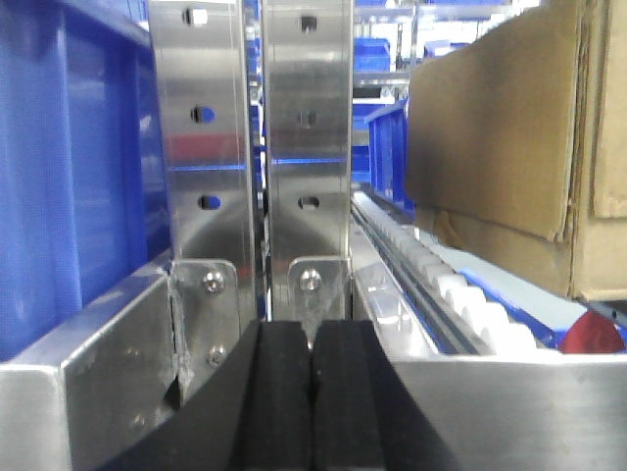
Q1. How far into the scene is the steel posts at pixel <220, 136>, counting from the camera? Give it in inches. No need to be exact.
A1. 10 inches or so.

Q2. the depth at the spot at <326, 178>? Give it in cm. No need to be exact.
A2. It's about 28 centimetres away.

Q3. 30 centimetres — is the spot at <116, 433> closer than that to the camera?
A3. Yes.

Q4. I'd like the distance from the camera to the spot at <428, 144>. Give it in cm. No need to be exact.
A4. 55 centimetres from the camera.

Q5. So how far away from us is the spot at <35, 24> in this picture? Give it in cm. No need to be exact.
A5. About 21 centimetres.

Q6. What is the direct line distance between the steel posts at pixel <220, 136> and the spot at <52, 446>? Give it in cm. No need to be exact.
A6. Straight line: 16 centimetres.

